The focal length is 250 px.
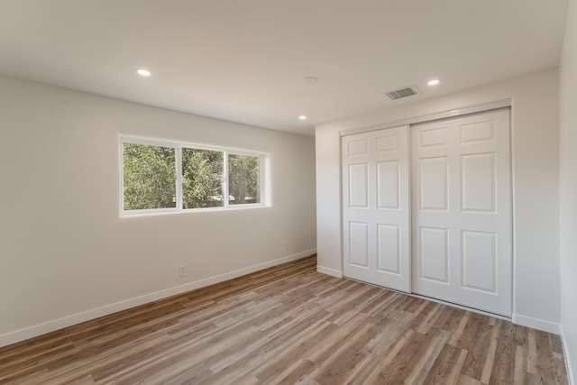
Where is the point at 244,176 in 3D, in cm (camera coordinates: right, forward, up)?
(-73, 425, 27)

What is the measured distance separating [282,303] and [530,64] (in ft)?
10.9

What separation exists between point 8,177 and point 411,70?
3.73 meters

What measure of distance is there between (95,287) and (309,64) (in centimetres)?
311

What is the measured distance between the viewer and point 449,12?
1.54 metres

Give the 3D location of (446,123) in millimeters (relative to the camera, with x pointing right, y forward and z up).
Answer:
(1814, 2906, 796)

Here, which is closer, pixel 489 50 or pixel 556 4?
pixel 556 4

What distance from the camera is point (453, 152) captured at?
2852mm

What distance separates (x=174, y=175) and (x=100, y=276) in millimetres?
1407

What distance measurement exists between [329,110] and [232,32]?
1921mm

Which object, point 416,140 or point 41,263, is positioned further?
point 416,140

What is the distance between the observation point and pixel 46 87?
8.04ft

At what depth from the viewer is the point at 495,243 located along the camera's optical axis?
2.60 metres

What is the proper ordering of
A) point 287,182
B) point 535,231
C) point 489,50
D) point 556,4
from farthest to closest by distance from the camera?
point 287,182, point 535,231, point 489,50, point 556,4

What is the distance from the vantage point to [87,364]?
1976 millimetres

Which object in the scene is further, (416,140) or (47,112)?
(416,140)

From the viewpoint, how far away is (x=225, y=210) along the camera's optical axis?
381cm

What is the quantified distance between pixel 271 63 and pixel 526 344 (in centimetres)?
318

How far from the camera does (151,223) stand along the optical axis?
309 cm

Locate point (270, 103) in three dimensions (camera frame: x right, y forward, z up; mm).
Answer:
(-225, 3090, 1088)

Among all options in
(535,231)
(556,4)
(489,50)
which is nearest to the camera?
(556,4)

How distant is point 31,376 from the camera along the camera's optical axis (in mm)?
1864

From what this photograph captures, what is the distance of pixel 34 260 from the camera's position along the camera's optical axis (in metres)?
2.37
